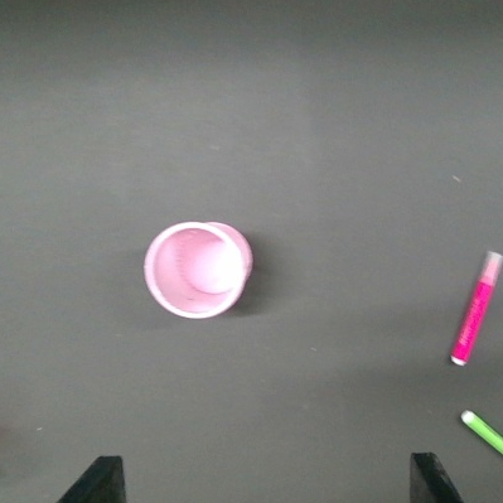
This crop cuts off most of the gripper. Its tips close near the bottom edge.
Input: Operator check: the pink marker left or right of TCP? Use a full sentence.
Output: For alignment with the pink marker, the direction of travel is right.
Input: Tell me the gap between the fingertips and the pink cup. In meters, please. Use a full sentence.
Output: From the end effector fingertips to the pink cup it is 0.409 meters.
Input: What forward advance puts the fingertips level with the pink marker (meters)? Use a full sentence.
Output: The pink marker lies ahead of the gripper tips, along the gripper axis, by 0.390 meters.
